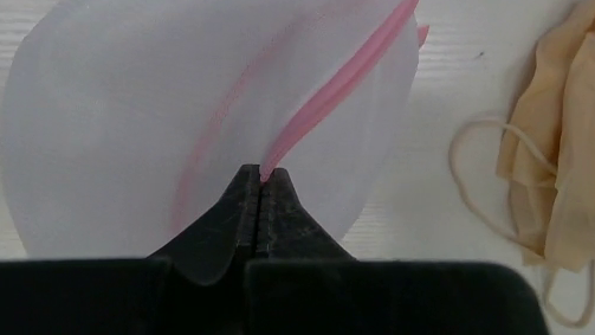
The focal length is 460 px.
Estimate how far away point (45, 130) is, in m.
0.229
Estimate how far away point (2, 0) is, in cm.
21.8
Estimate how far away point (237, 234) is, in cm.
8.8
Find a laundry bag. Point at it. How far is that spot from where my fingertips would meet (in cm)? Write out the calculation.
Where the fingertips would meet: at (264, 174), depth: about 14.9 cm
Laundry bag: at (136, 71), depth: about 23.5 cm
Forward = object depth - fingertip depth = 23.5 - 14.9 = 8.6 cm
Right of the fingertips: about -6.8 cm
Down from the fingertips: about -4.3 cm
Distance = sqrt(forward^2 + right^2 + down^2) = sqrt(8.6^2 + (-6.8)^2 + (-4.3)^2) = 11.8 cm
